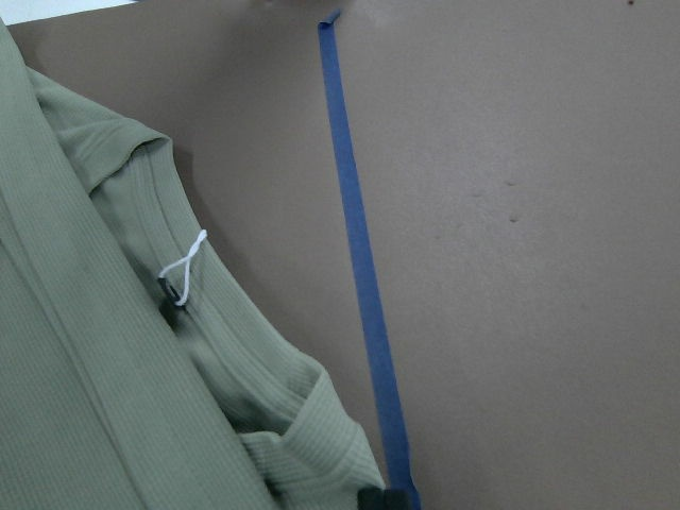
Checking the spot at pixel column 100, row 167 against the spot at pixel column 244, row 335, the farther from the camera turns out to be the spot at pixel column 100, row 167.
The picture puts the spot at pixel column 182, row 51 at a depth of 12.2 inches.
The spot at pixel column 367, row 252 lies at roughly 9.1 inches from the camera.
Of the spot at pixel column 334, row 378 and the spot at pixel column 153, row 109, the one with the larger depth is the spot at pixel column 153, row 109.
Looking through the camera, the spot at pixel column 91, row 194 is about 10.3 inches away.
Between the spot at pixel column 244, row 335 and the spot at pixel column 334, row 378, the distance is 1.7 inches.
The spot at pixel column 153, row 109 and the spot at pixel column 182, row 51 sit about 2.0 inches from each other.
